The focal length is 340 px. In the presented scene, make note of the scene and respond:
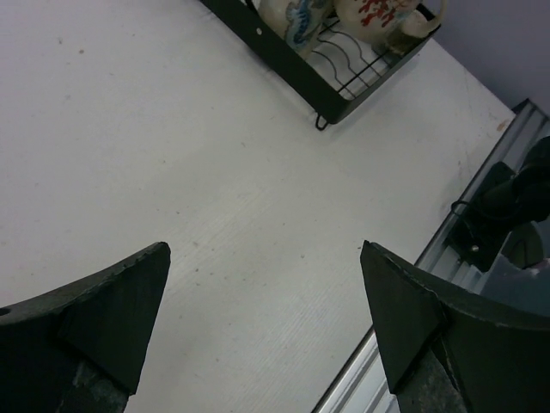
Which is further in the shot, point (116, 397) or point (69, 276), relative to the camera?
point (69, 276)

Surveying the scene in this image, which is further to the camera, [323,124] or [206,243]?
[323,124]

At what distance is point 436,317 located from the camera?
8.3cm

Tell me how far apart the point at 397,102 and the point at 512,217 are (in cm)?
24.1

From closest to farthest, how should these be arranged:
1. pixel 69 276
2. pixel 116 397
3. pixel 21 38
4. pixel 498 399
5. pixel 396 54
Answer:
pixel 498 399 < pixel 116 397 < pixel 69 276 < pixel 21 38 < pixel 396 54

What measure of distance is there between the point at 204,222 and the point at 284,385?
0.195 meters

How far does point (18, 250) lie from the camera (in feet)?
1.048

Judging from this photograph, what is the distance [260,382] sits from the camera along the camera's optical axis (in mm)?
340

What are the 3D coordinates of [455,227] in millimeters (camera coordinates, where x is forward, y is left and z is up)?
(471, -248, -26)

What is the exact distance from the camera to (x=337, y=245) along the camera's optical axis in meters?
0.420

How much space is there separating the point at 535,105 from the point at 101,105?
2.477 feet

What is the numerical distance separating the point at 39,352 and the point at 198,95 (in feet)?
1.355

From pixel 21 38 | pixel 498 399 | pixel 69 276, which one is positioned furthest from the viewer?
pixel 21 38

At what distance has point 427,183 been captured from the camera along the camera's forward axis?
0.501 metres

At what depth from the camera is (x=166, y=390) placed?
0.314 meters

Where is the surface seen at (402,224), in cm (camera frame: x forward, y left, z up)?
(46.0, -16.8, -2.2)

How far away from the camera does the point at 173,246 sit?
0.362 metres

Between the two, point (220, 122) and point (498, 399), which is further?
point (220, 122)

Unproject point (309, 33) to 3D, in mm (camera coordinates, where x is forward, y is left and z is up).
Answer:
(437, -38, 230)

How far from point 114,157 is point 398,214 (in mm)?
368

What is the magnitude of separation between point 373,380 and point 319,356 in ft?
0.221

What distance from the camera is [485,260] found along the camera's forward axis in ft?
1.528

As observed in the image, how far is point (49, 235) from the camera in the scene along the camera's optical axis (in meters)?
0.332
